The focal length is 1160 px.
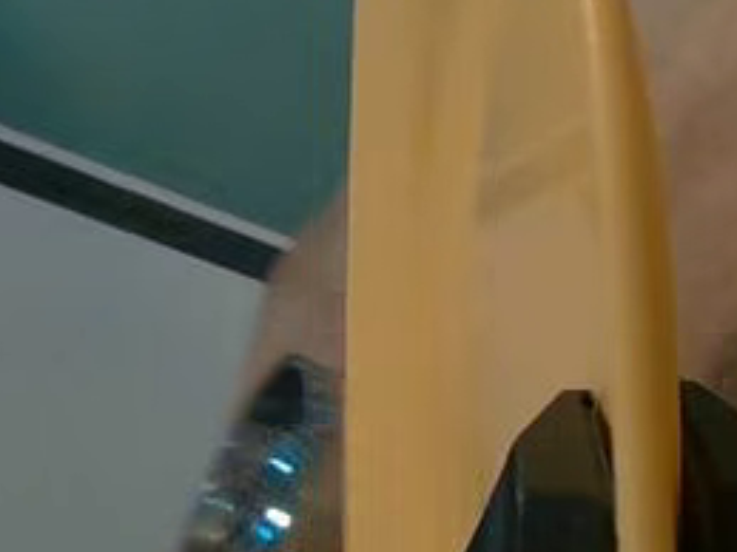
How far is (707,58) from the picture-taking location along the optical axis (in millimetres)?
338

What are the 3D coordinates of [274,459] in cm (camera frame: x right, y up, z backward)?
(-3.2, -6.3, -40.8)

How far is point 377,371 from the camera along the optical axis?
22.4 centimetres

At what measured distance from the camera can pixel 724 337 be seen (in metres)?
0.276

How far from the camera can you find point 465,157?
0.601ft

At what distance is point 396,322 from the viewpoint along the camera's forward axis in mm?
219

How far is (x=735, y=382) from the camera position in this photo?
26.4cm

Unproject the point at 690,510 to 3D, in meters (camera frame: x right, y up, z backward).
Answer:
(0.022, -0.016, -0.078)

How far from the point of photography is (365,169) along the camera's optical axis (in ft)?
0.729

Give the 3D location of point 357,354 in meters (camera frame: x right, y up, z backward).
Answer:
(-0.002, -0.015, -0.231)

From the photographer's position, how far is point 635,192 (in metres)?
0.073

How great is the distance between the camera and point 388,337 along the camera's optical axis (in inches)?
8.73
